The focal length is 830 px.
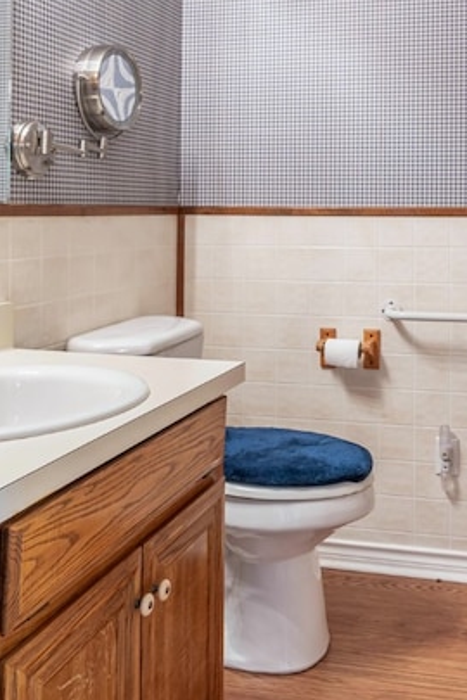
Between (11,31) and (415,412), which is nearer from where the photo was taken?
(11,31)

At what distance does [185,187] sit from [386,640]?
148 cm

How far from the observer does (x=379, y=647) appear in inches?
91.4

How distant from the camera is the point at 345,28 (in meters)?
2.49

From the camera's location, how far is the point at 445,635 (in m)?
2.37

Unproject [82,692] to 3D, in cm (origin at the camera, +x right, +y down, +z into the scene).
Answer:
(-20, 45, 130)

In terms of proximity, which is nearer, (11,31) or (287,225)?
(11,31)

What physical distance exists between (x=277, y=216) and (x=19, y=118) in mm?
1004

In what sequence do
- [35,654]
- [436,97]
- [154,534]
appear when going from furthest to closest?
[436,97] → [154,534] → [35,654]

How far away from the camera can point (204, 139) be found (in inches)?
108

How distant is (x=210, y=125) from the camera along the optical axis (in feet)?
8.94

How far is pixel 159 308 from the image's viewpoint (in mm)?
2725

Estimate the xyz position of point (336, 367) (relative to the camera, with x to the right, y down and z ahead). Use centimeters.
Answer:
(33, 4, 267)

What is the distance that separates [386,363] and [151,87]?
1139 mm

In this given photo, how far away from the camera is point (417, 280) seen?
257cm

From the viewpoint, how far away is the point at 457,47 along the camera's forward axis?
7.85ft

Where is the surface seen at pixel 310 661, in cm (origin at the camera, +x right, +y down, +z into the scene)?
(20, 74, 224)

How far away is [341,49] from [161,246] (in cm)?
85

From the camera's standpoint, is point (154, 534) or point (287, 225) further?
point (287, 225)

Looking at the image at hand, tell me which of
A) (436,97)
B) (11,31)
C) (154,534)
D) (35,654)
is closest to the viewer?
(35,654)

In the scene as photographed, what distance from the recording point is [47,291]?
2.11 meters

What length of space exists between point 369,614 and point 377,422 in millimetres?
536

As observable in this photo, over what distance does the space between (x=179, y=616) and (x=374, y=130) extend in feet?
5.09
